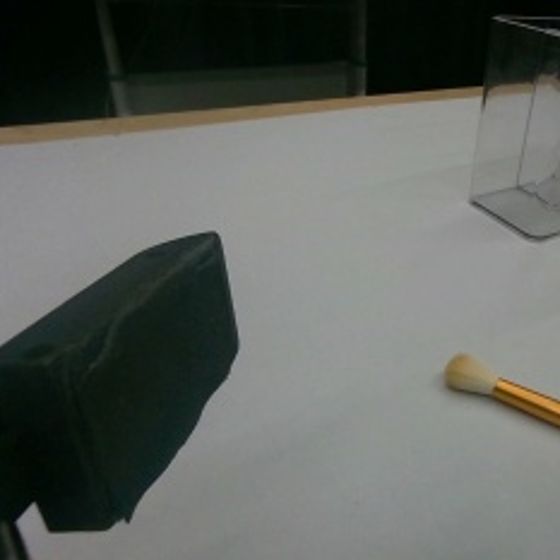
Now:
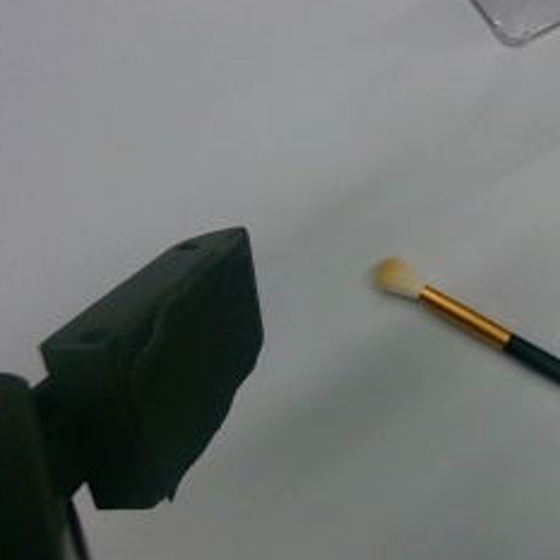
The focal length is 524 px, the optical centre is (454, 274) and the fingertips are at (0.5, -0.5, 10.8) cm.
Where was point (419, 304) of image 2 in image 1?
[494, 399]
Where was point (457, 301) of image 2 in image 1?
[535, 391]
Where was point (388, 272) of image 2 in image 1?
[457, 367]
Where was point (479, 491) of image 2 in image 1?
out of view
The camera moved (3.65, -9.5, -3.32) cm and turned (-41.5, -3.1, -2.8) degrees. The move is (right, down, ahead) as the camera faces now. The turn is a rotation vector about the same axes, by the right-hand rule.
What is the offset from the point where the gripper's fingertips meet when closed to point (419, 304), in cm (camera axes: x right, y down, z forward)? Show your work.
Same point in image 1: (494, 399)
Lens distortion: small
With the camera's turn undone = (494, 399) rotated by (41.5, 3.1, 2.8) degrees = (533, -3)
Disparity in y = -3 - 304 = -307 px
Pixels from centre = -3 - 274 = -277 px
Depth = (focal length · move down - pixels from centre · move ahead) / disparity = (524 · (-9.5) - (-277) · (-3.32)) / (-307) = (-4978 - 919.64) / (-307) = -5897.64 / (-307) = 19.2 cm
Right of the camera = (x - centre x) · depth / focal length = (419 - 454) · 19.2 / 524 = -1.3 cm
Down from the camera = (y - centre y) · depth / focal length = (304 - 274) · 19.2 / 524 = 1.1 cm
Offset = (right, down, depth) - fingertips = (-1.3, 1.1, 19.2) - (0.5, -0.5, 10.8) = (-1.8, 1.6, 8.4) cm
Would closing now pinch that exact spot? no
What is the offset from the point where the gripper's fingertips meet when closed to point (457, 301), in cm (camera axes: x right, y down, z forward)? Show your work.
Same point in image 1: (535, 391)
Lens distortion: small
With the camera's turn undone = (535, 391) rotated by (41.5, 3.1, 2.8) degrees = (580, -11)
Disparity in y = -11 - 301 = -312 px
Pixels from centre = -11 - 274 = -285 px
Depth = (focal length · move down - pixels from centre · move ahead) / disparity = (524 · (-9.5) - (-285) · (-3.32)) / (-312) = (-4978 - 946.2) / (-312) = -5924.2 / (-312) = 19.0 cm
Right of the camera = (x - centre x) · depth / focal length = (457 - 454) · 19.0 / 524 = 0.1 cm
Down from the camera = (y - centre y) · depth / focal length = (301 - 274) · 19.0 / 524 = 1.0 cm
Offset = (right, down, depth) - fingertips = (0.1, 1.0, 19.0) - (0.5, -0.5, 10.8) = (-0.4, 1.5, 8.2) cm
Would closing now pinch that exact spot? no
